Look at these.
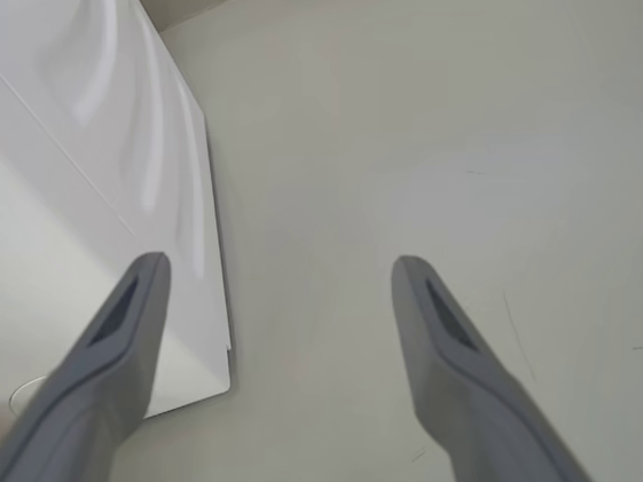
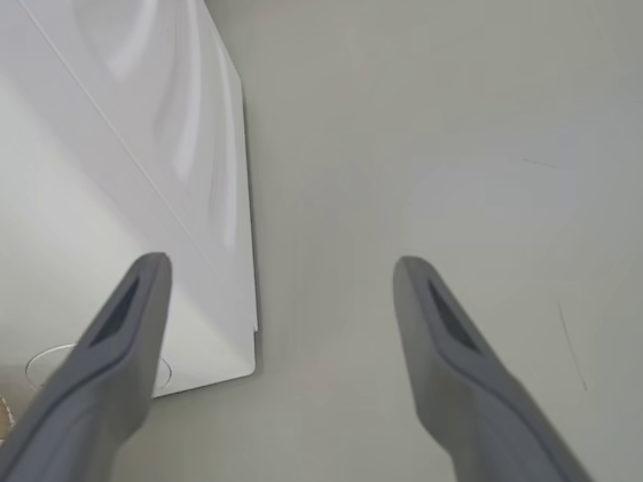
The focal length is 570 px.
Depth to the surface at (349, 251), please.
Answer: 45.4 cm.
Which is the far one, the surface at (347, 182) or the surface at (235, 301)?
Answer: The surface at (347, 182).
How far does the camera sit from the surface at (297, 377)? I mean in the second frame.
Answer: 41.1 cm.
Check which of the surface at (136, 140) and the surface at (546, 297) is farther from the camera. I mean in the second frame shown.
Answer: The surface at (546, 297).
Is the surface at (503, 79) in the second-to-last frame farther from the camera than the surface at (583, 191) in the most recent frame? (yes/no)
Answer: Yes.
